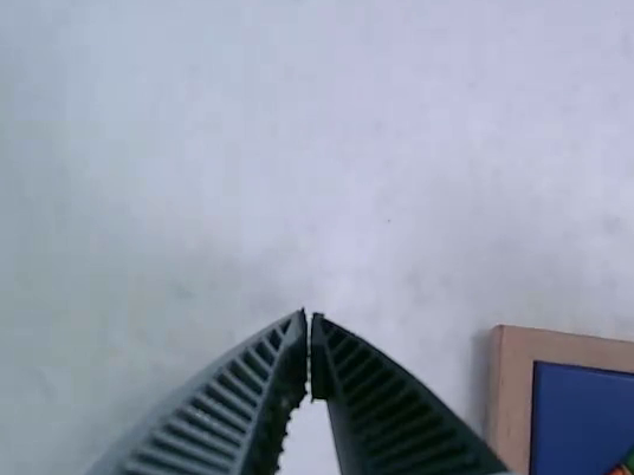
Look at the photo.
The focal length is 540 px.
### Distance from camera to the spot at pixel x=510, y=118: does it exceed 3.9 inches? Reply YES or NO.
YES.

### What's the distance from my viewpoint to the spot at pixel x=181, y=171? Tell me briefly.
It's roughly 6.3 inches from the lens.

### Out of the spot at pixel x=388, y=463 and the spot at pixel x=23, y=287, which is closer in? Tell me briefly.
The spot at pixel x=388, y=463 is closest.

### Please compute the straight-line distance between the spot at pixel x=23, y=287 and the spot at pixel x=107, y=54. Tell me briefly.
Best guess: 2.9 inches.

